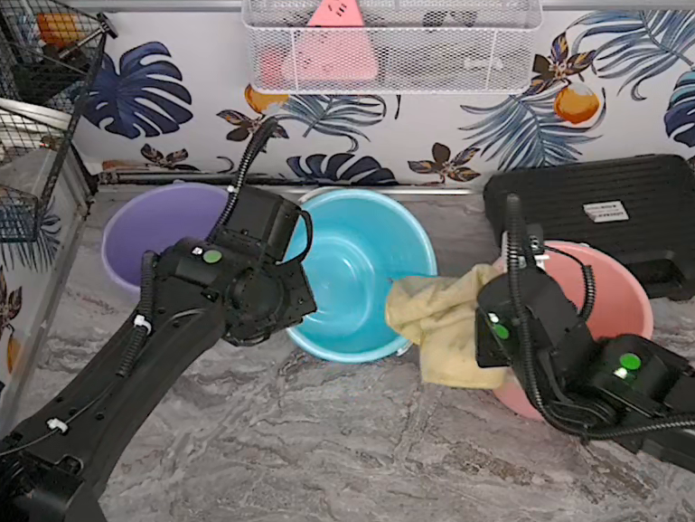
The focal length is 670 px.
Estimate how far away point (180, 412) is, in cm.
96.7
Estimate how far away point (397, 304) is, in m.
0.798
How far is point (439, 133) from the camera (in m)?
1.181
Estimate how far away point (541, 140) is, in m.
1.190
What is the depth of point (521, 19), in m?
0.966
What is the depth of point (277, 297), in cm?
71.7
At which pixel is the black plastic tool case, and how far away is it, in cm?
(658, 209), 111.9 cm
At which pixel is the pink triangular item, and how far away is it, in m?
(338, 53), 0.890 m
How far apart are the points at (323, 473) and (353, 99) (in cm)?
60.0
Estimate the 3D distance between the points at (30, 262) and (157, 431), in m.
0.394
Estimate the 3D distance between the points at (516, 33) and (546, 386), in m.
0.513
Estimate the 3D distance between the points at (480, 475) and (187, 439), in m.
0.406
